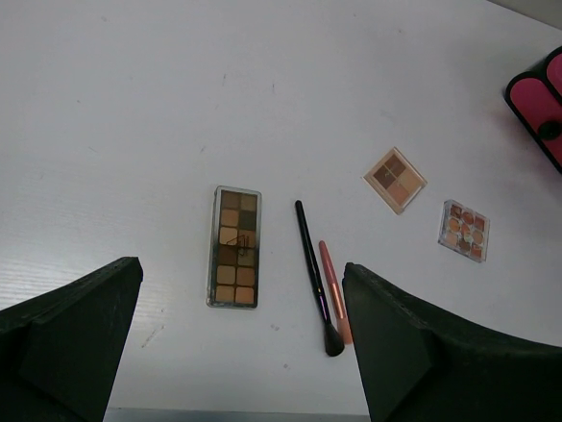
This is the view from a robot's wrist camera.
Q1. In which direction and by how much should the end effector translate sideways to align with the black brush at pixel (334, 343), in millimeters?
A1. right: 91 millimeters

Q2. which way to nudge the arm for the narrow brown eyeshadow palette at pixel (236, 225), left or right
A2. left

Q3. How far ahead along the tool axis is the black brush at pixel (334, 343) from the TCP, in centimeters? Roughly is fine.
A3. 8 centimeters

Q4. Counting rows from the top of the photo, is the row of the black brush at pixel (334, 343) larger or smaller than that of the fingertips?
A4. larger

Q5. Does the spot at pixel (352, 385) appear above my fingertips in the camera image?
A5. no

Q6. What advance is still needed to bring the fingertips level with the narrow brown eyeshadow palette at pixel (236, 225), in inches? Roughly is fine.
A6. 7 inches

